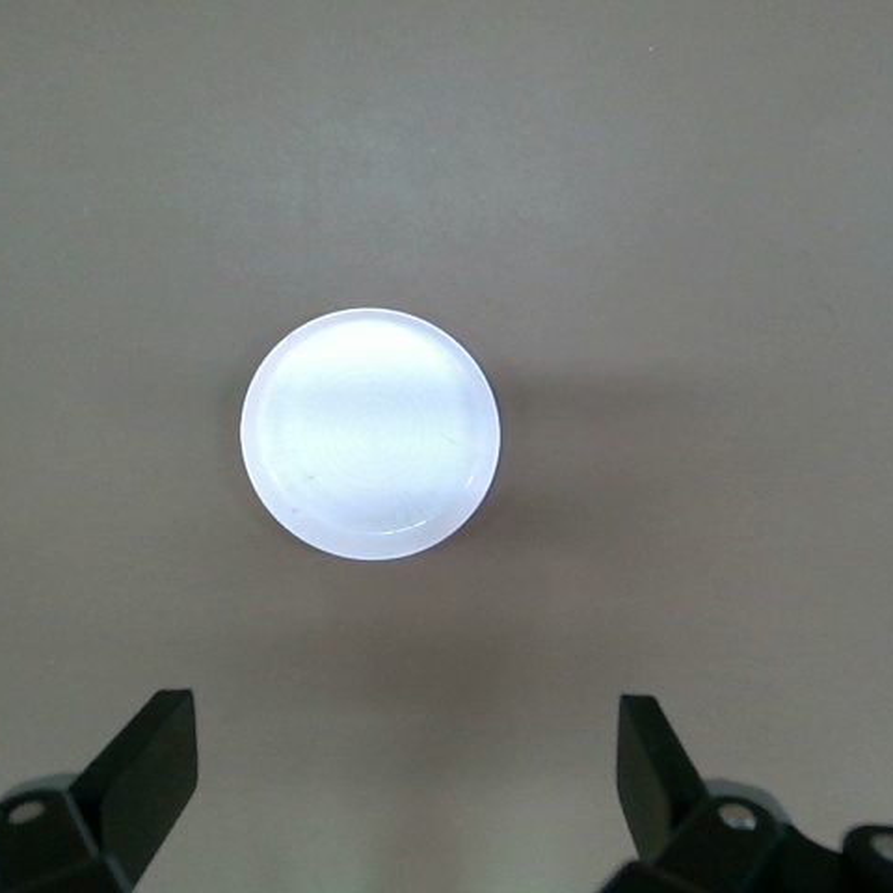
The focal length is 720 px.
[INFO] jaw alignment to the white plate located at (371, 428): Left: 0.051 metres, up: 0.032 metres
[INFO] jaw tips to the white plate located at (371, 428) forward along the approach axis: 0.370 metres
